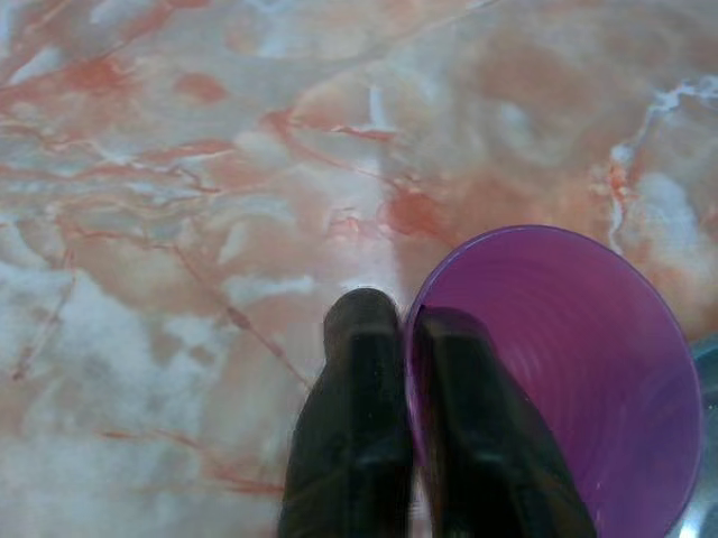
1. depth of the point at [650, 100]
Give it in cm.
27.0
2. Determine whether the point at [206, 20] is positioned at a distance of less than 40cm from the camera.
Yes
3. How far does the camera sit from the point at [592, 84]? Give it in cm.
27.1
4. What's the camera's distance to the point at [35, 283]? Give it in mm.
188
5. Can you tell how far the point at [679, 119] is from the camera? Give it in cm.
26.5
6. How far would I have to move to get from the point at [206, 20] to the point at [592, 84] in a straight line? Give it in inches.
9.2
